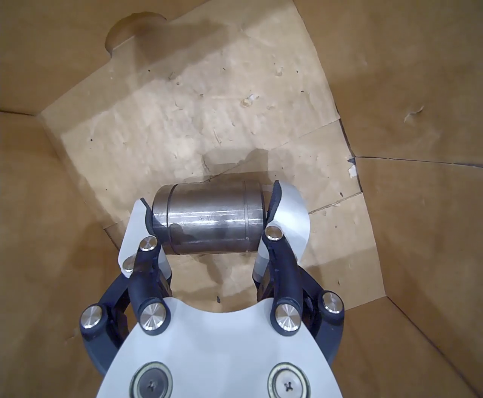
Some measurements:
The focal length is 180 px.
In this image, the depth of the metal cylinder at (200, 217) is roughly 10.8cm.
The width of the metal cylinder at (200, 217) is 4.6cm.
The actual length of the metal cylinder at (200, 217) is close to 6.6cm.
